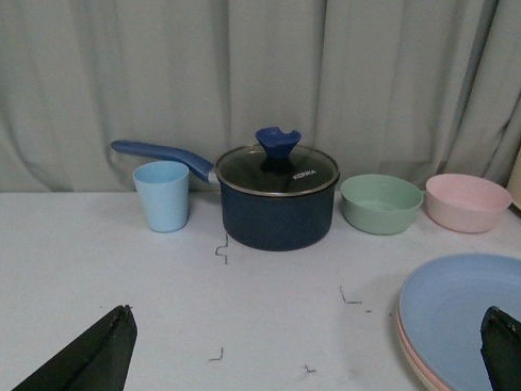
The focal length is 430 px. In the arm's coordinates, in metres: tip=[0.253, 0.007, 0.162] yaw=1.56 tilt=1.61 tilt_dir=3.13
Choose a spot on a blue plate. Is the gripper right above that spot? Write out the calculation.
Blue plate: at (449, 293)
Where the gripper would land: below the picture
Gap right in the picture ≈ 0.211 m
Gap up in the picture ≈ 0.304 m
Picture right, in the arm's axes = (cos(yaw), sin(yaw)) = (cos(1.56), sin(1.56)) = (0.011, 1.000)
Picture up, in the arm's axes = (-sin(yaw), cos(yaw)) = (-1.000, 0.011)
Move = gap right * picture right + gap up * picture up = 0.211 * (0.011, 1.000) + 0.304 * (-1.000, 0.011) = (-0.302, 0.214) m
Goal = tip + move = (0.253, 0.007) + (-0.302, 0.214) = (-0.049, 0.221) m
Distance to move = sqrt((-0.302)^2 + 0.214^2) = 0.370 m
Lined up (within 0.02 m)? 0.370 >= 0.02, so no
